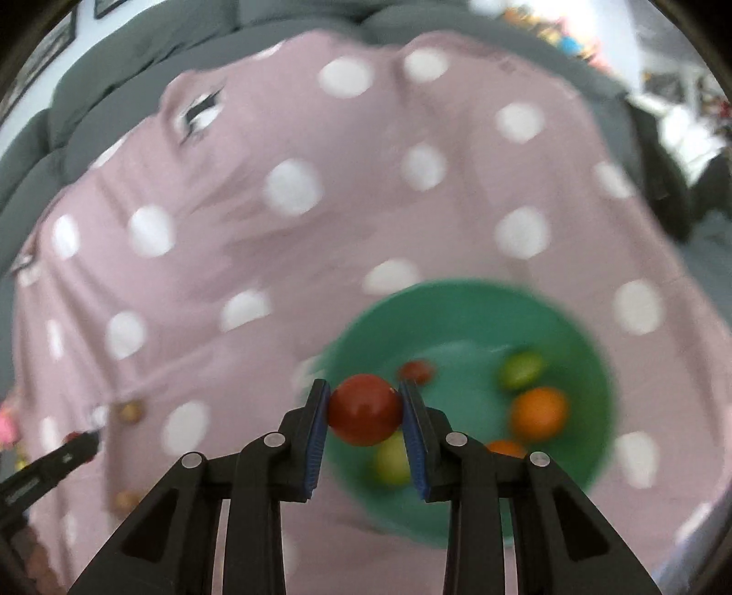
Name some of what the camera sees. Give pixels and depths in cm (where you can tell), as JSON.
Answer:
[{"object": "grey sofa", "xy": [137, 73]}, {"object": "green bowl", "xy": [458, 311], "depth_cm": 23.9}, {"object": "red fruit", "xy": [417, 372]}, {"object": "green fruit", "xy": [520, 370], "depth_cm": 20.4}, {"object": "yellow-green fruit", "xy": [391, 460], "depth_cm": 17.1}]

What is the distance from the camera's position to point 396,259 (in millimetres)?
377

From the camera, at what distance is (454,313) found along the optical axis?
0.791ft

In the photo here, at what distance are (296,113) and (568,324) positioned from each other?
358mm

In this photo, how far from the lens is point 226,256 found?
1.062 ft

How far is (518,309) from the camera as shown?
0.211 m

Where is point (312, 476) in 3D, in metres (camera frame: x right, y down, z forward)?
(-0.015, 0.046, 0.070)

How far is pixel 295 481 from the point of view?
6.4 centimetres

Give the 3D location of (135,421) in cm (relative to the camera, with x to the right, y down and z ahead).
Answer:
(-30.2, 14.2, 26.0)

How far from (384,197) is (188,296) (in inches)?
11.84

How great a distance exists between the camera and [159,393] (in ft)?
0.933

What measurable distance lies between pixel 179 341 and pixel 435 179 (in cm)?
42.3

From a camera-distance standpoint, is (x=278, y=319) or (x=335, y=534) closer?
(x=335, y=534)

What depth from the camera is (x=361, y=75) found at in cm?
27.2

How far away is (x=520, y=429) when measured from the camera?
0.560 ft

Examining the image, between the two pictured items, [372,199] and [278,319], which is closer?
[278,319]

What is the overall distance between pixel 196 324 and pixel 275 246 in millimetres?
154

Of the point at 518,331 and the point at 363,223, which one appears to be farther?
the point at 363,223
